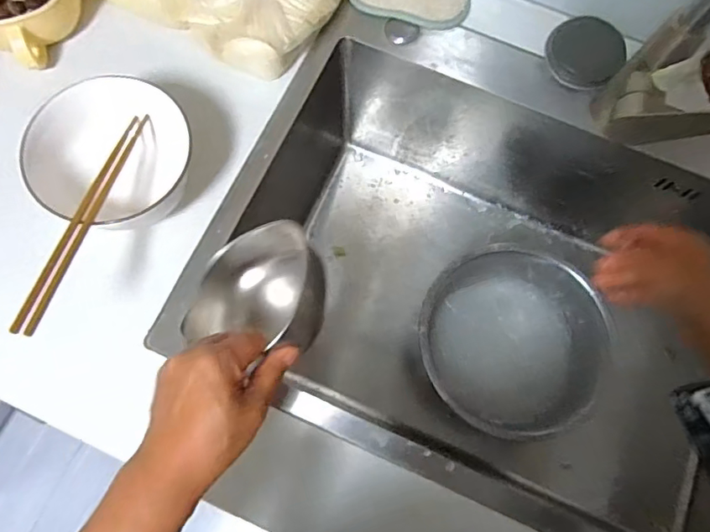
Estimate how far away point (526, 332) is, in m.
0.616
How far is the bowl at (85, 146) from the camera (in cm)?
49.4
